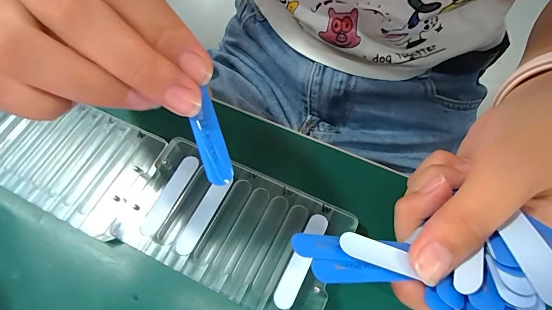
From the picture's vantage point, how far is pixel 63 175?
0.696 ft

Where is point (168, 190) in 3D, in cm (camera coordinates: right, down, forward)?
(-6.2, 2.1, 19.9)

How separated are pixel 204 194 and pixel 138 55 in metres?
0.100

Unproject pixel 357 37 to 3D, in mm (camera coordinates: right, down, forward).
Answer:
(69, -99, 286)

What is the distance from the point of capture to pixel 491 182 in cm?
11.9

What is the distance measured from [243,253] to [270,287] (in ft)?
0.075

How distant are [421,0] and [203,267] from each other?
21.3 cm

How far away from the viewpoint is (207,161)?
0.423ft

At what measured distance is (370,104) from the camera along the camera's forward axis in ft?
1.097

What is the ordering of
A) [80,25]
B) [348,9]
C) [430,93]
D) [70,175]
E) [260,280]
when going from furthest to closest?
1. [430,93]
2. [348,9]
3. [70,175]
4. [260,280]
5. [80,25]

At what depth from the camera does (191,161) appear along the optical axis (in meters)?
0.206

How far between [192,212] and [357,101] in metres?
0.208

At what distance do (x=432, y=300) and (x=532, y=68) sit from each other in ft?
0.458

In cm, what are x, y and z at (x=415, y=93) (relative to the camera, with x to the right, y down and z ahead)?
(13.2, -5.8, 31.6)

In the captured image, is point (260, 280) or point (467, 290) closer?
point (467, 290)

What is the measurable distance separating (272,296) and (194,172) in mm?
82

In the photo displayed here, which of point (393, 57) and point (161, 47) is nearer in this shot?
point (161, 47)

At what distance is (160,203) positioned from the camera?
0.197 metres

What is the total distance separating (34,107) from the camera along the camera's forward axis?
0.122m

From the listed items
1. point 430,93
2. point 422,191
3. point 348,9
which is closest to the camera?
point 422,191

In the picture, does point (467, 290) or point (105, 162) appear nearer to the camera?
point (467, 290)

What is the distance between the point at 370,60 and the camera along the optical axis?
11.64 inches

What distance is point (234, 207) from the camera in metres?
0.192
